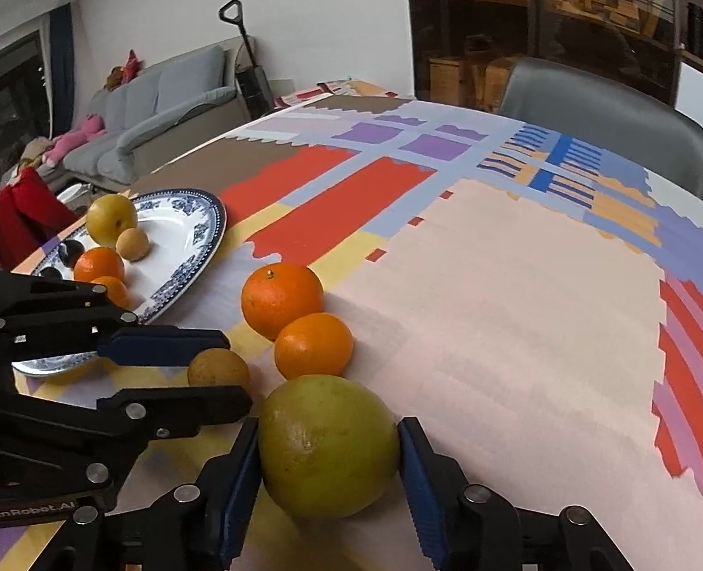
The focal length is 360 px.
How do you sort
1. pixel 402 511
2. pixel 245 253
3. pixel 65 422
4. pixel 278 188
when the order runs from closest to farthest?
pixel 65 422, pixel 402 511, pixel 245 253, pixel 278 188

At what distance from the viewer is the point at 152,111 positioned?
2200mm

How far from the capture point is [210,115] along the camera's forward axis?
1711mm

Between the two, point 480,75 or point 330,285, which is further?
point 480,75

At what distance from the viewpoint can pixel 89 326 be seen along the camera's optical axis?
11.8 cm

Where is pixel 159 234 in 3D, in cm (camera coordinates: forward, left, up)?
(26.9, 16.1, 4.7)

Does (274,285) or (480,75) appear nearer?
(274,285)

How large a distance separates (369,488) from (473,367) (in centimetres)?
8.7

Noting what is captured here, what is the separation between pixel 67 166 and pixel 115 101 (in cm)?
76.0

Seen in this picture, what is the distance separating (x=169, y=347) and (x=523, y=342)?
0.168m

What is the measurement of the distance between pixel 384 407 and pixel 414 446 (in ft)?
0.054

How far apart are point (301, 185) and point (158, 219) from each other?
0.134 m

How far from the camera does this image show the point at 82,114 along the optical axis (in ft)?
10.271

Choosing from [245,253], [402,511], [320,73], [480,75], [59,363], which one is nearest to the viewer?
[402,511]

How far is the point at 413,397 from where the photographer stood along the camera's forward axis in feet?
0.486

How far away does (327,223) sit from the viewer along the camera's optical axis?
256mm

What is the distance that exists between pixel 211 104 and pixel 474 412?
2049 mm

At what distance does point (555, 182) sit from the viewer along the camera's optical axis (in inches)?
11.78

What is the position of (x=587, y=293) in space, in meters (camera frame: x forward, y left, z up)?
(0.188, -0.147, 0.000)

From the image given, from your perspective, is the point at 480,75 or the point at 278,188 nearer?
the point at 278,188

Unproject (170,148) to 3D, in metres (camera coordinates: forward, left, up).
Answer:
(1.624, 0.935, 0.756)

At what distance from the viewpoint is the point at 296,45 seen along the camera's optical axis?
5.151 feet

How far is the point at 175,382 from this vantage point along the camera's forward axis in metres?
0.161
